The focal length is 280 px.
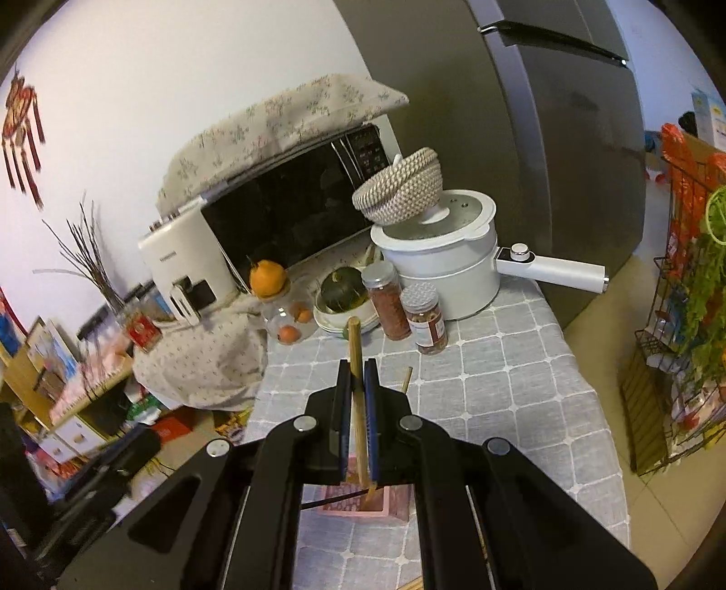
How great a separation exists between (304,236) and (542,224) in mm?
552

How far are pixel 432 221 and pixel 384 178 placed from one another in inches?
4.62

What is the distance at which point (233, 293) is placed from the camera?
0.758 meters

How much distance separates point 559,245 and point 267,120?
69.8 cm

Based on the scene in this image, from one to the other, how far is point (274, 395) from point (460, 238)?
1.519 ft

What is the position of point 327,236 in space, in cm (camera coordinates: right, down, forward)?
(-7.4, -15.8, 67.6)

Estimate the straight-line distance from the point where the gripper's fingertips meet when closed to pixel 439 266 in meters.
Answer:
0.346

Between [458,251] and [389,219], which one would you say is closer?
[458,251]

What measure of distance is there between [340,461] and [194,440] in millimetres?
1212

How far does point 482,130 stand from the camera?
19.77 inches

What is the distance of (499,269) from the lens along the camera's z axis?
1.468 ft

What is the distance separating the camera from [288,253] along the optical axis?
66.6cm

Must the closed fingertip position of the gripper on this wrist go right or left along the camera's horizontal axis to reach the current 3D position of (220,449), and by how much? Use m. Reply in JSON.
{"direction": "left", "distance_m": 0.041}

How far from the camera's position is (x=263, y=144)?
509 millimetres

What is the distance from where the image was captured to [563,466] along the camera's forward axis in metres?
0.237

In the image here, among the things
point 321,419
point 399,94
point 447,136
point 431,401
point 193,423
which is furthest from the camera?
point 193,423

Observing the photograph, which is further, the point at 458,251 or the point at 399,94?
the point at 399,94

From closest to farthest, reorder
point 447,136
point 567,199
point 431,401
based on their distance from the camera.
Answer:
point 431,401 → point 567,199 → point 447,136

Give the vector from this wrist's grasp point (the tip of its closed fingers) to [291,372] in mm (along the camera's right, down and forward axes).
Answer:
(-145, 120, 449)

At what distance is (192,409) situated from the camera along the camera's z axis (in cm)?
104.5

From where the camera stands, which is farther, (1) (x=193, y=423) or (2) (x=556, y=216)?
(1) (x=193, y=423)

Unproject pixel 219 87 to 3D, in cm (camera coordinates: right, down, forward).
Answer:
(-46.6, -71.5, 64.8)

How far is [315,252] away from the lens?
688 mm

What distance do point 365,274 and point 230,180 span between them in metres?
0.378

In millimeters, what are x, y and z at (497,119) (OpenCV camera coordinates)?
(290, -375, 437)

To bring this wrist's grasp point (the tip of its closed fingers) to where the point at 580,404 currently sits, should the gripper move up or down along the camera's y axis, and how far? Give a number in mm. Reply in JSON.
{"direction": "down", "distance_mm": 113}

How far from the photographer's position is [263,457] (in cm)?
6.4
